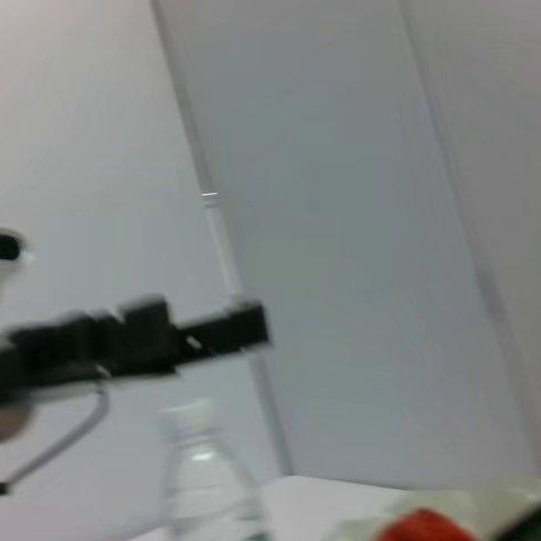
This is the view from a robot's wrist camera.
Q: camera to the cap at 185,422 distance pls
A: 40.7 centimeters
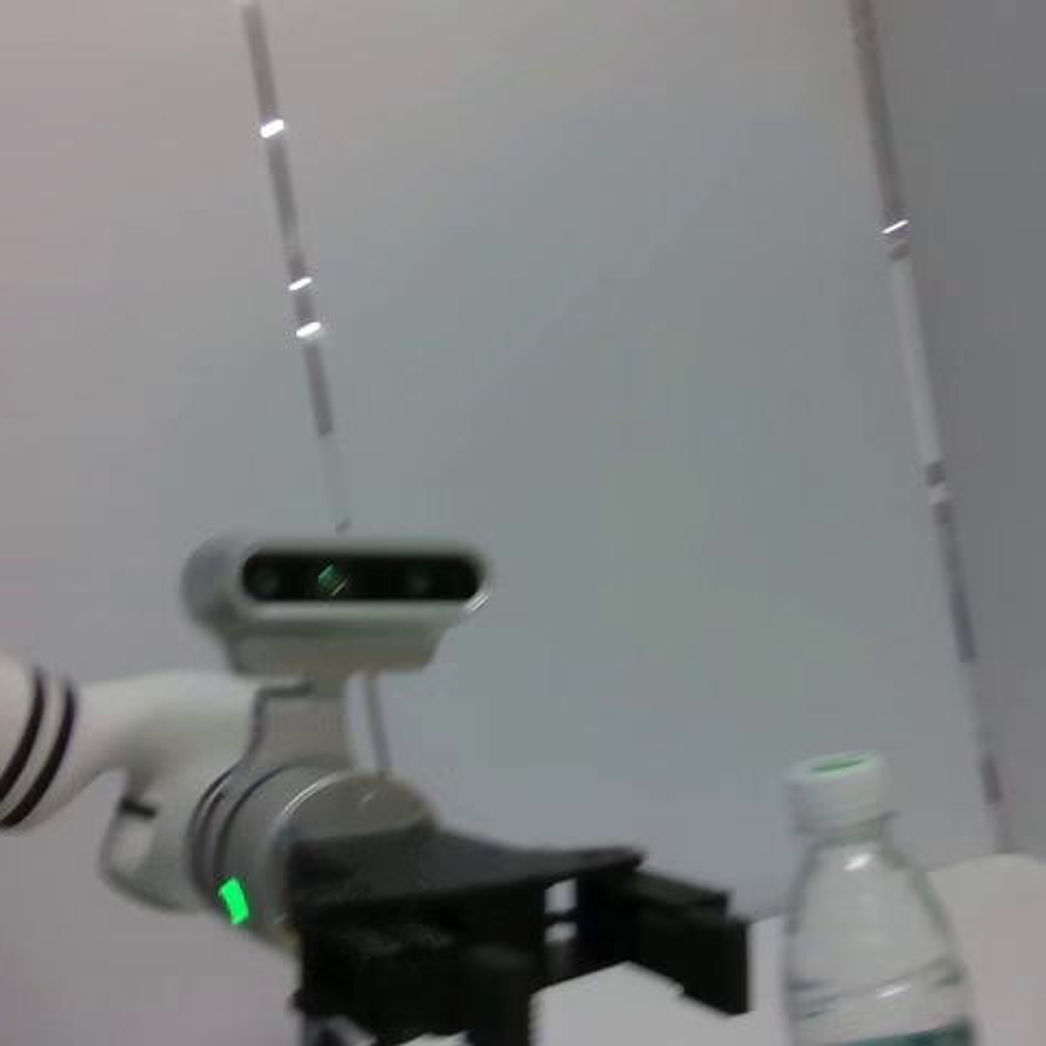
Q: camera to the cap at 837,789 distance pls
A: 41.8 centimeters
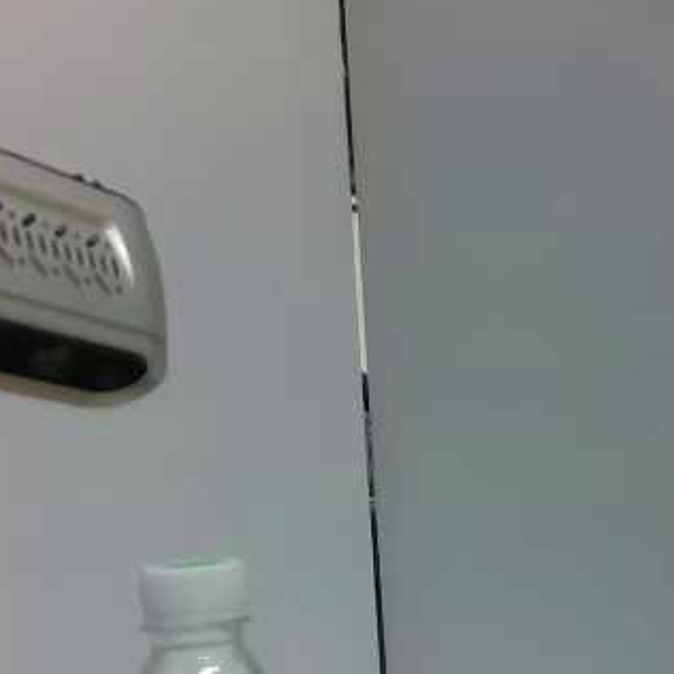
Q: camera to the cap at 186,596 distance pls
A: 38.1 centimeters
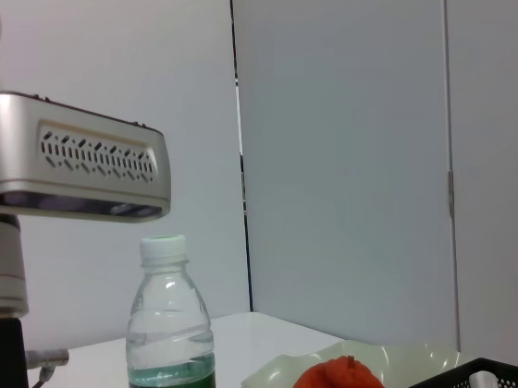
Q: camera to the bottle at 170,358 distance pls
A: 37.3 centimeters
